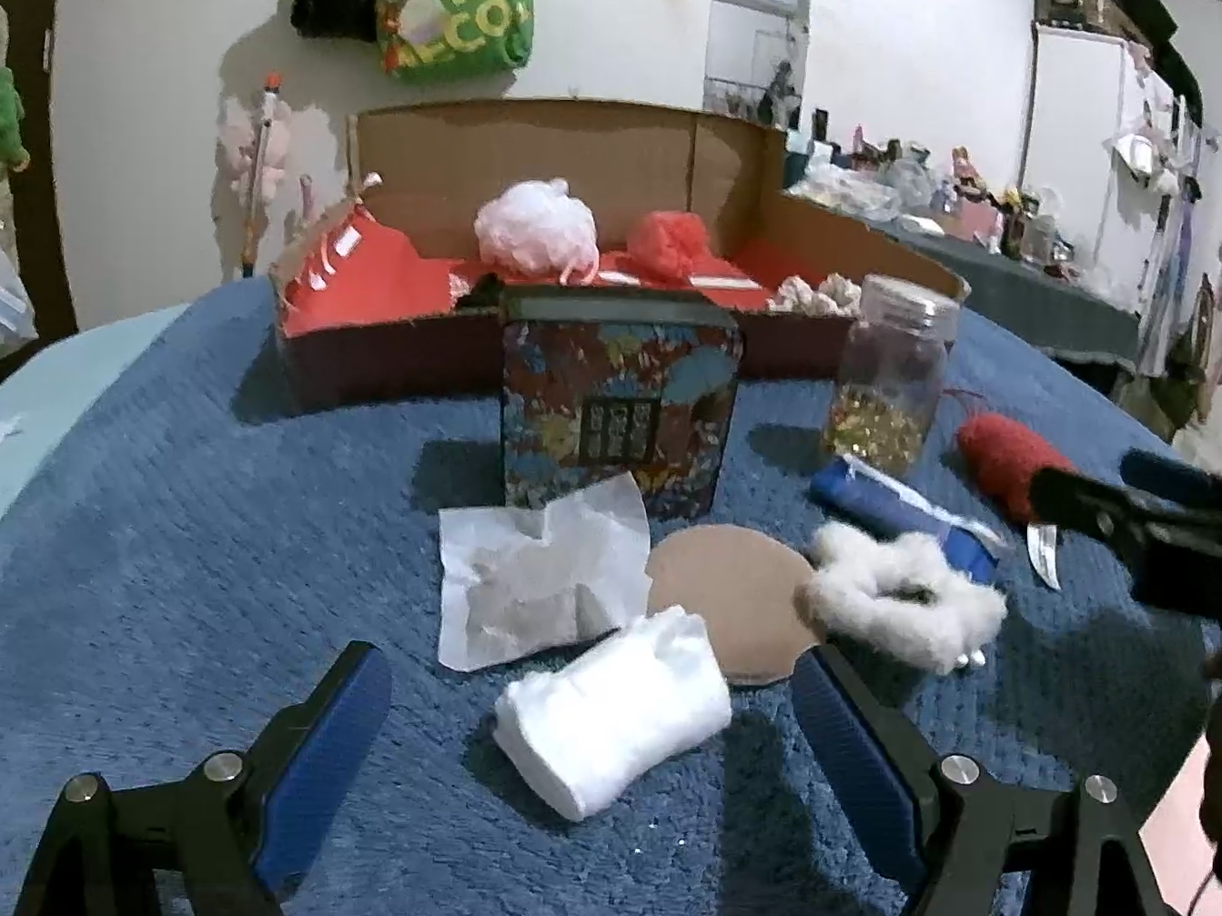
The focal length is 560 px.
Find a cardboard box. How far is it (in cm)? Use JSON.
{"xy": [444, 161], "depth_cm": 37.8}
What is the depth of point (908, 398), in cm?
18.0
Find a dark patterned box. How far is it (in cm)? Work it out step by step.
Location: (616, 378)
Opposite edges: (502, 396), (732, 407)
Span in the image = √((732 − 502)² + (407 − 396)²) = 230 px
True span ≈ 6.6 cm
Depth = focal length × true span / span in the image = 560 × 6.6 / 230 = 16.1 cm
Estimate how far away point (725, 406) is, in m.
0.16
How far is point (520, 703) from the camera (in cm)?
9.9
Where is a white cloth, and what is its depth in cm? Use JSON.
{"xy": [580, 732], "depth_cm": 9.8}
